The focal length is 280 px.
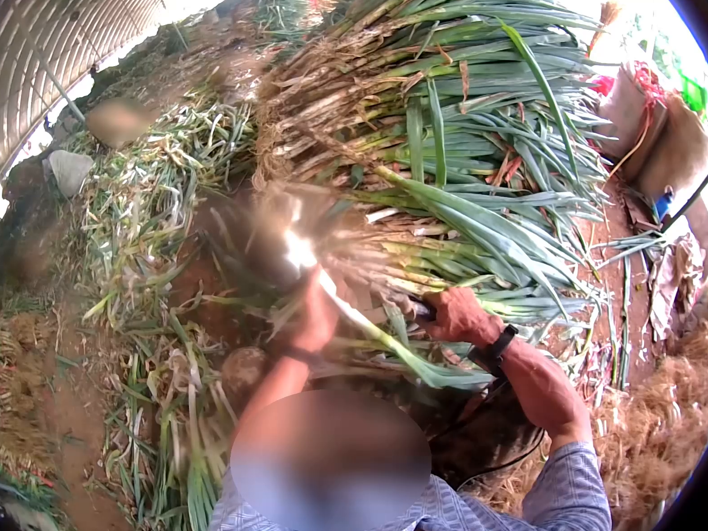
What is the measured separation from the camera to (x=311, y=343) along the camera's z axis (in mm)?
436

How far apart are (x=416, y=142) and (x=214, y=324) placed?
93.0 centimetres

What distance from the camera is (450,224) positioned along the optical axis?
556 mm

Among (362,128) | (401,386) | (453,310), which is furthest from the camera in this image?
(401,386)

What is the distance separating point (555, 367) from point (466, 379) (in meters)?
0.294

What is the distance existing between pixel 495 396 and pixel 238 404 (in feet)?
1.476

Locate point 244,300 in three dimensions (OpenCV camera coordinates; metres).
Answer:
(-0.419, 0.137, 1.000)

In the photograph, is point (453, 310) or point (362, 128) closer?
point (453, 310)

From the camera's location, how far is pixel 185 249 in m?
1.099

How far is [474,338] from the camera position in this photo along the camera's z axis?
1.257ft

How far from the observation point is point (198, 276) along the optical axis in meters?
1.037

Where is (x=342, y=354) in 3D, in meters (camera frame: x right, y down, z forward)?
(-0.033, 0.277, 0.826)

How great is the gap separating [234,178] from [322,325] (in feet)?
3.724

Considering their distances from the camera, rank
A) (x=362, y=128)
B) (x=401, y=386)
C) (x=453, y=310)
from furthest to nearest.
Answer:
(x=401, y=386) > (x=362, y=128) > (x=453, y=310)

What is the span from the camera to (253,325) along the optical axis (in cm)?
96.1

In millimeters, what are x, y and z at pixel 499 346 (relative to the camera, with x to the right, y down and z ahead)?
(219, 121, 360)

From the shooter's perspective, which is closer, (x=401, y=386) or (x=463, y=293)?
(x=463, y=293)

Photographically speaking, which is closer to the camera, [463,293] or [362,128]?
[463,293]

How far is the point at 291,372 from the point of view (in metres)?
0.415

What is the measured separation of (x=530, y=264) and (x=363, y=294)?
0.383m

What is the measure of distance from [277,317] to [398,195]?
1.944ft

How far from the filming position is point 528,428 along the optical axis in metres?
0.328

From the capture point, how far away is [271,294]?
987mm
